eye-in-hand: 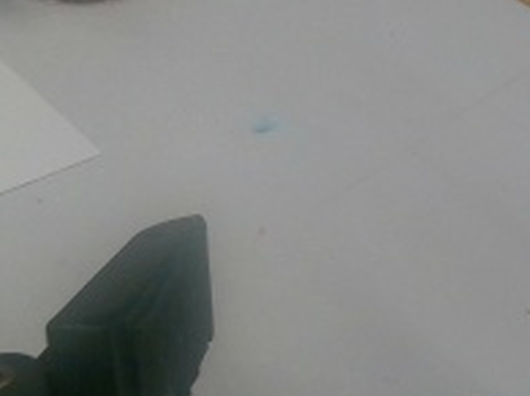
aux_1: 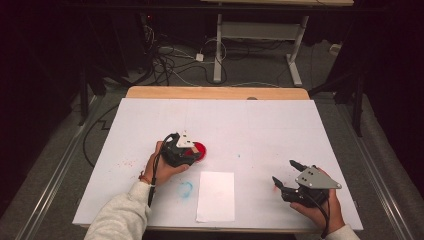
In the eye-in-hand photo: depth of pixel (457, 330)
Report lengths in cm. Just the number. 19.1
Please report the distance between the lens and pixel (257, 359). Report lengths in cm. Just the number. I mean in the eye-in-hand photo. 17.2
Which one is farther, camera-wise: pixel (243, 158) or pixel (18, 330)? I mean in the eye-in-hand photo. pixel (243, 158)
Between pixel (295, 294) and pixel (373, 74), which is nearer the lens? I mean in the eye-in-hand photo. pixel (295, 294)
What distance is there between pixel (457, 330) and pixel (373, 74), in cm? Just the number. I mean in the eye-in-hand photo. 15.5
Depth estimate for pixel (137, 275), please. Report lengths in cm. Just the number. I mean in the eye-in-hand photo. 8.0
